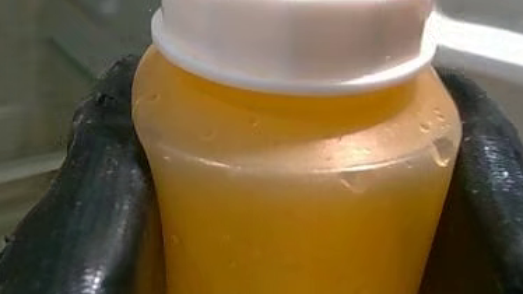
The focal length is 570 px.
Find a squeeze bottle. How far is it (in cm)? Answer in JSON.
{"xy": [298, 126], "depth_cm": 5.9}
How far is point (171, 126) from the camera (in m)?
0.063
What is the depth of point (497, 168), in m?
0.064
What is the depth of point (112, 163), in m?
0.063
